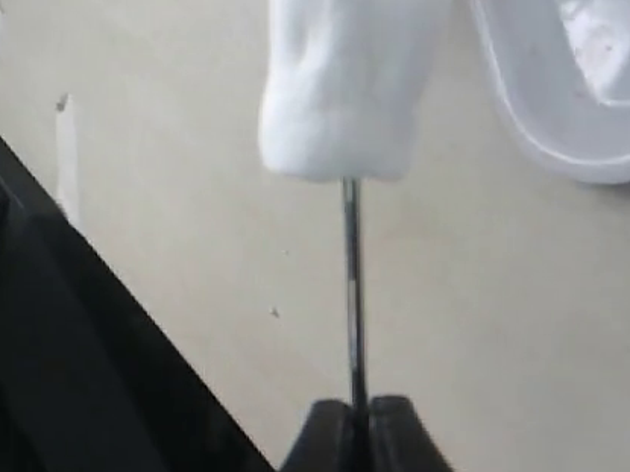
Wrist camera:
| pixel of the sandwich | no sandwich in this image |
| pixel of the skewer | (351, 302) |
